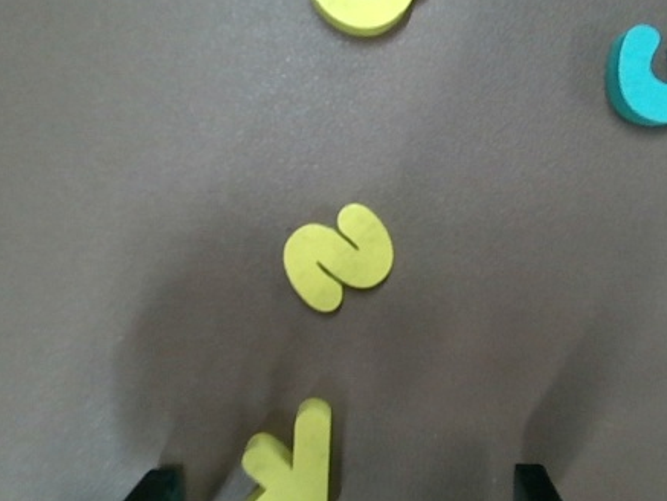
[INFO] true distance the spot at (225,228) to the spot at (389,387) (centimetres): 5.6
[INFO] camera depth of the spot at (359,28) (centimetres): 13.3
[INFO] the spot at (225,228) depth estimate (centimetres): 14.4
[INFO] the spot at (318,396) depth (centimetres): 14.8
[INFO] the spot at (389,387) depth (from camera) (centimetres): 14.7
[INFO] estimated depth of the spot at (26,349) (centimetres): 14.8
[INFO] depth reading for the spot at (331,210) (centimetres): 14.3
